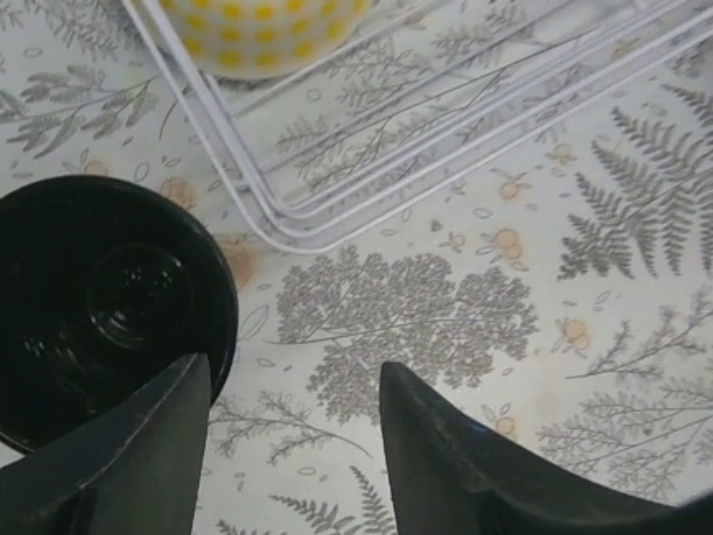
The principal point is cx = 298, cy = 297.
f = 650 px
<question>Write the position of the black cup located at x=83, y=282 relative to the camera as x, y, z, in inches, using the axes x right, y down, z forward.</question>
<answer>(-3.6, -0.2, 10.7)</answer>
